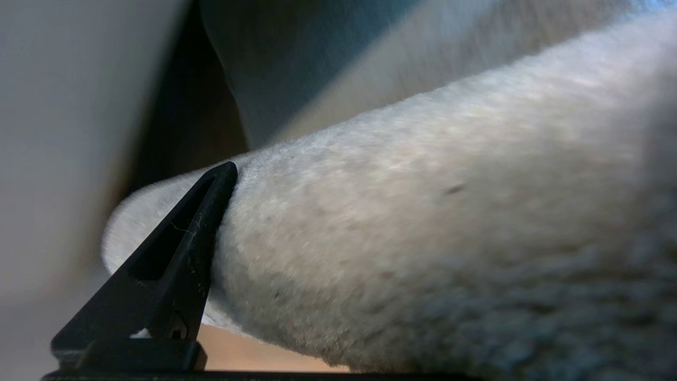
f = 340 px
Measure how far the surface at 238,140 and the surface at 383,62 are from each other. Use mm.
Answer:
239
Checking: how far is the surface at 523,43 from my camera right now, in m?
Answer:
0.180
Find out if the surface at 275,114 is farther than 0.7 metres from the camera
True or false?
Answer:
false
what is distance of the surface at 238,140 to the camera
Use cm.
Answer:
42.8
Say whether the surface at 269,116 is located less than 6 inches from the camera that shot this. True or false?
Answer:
false
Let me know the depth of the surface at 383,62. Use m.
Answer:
0.252
